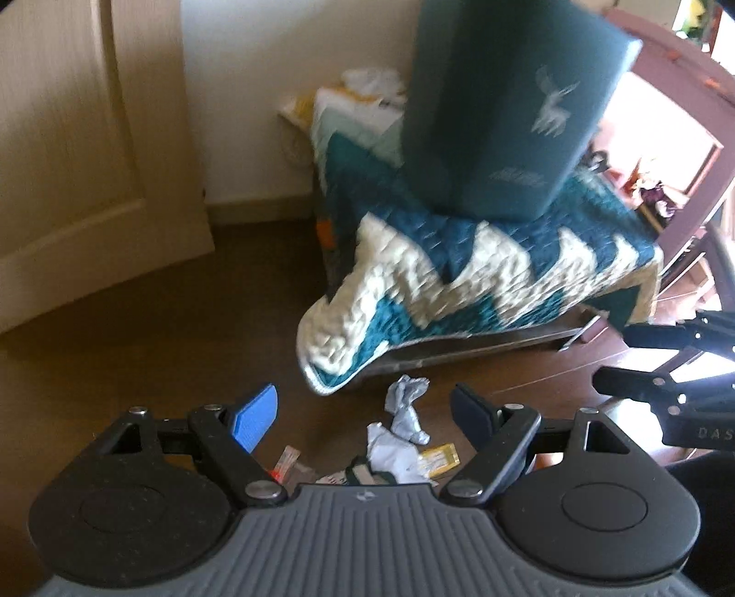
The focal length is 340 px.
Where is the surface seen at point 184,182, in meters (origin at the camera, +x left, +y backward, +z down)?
(0.363, -0.612, -0.263)

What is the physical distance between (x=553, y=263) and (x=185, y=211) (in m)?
0.713

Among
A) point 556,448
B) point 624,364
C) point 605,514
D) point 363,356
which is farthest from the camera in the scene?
point 624,364

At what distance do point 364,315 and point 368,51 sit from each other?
21.81 inches

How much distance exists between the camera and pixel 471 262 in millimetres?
366

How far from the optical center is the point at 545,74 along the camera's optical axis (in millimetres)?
223

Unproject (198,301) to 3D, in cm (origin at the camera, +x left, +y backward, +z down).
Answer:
(36.5, -72.0, -1.8)

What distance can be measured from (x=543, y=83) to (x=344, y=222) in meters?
0.271

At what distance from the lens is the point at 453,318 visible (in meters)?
0.450

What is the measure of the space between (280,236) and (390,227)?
563 millimetres

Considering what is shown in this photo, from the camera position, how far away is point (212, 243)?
78.9 cm

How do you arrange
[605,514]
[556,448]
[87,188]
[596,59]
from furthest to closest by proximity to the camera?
1. [87,188]
2. [596,59]
3. [556,448]
4. [605,514]

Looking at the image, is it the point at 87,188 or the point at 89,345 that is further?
the point at 89,345

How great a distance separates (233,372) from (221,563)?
651 millimetres

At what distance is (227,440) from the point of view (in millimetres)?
77

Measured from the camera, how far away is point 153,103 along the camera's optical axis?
43.9 centimetres

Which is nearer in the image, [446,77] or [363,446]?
[446,77]

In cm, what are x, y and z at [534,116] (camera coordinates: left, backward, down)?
(-16.9, -26.5, -18.7)

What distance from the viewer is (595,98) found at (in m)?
0.238

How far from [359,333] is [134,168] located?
0.547 m

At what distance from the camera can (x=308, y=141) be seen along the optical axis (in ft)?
2.332

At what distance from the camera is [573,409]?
679 mm

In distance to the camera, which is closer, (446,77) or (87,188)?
(446,77)
